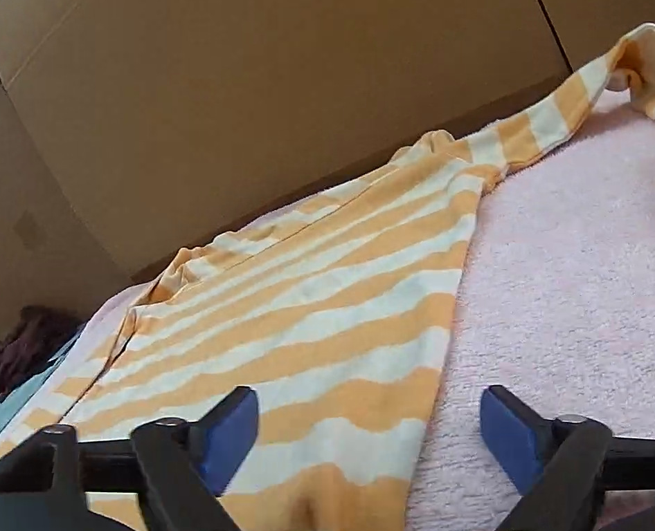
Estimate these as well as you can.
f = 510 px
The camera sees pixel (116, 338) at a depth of 505 mm.
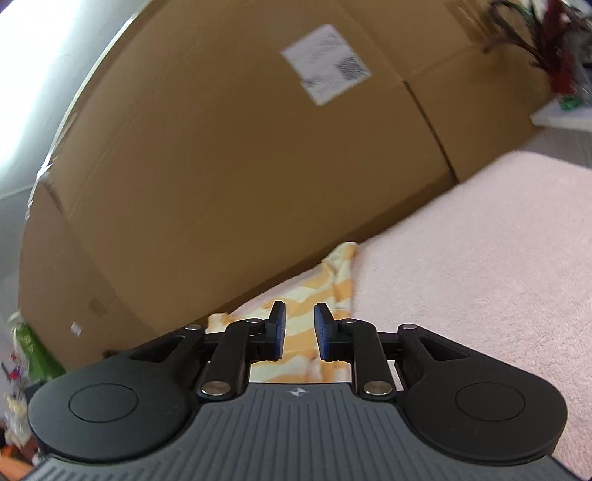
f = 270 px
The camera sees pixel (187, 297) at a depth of 494 mm.
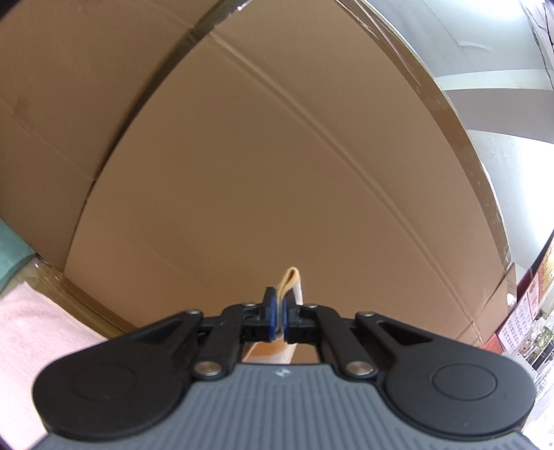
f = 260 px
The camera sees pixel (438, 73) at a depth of 996 mm.
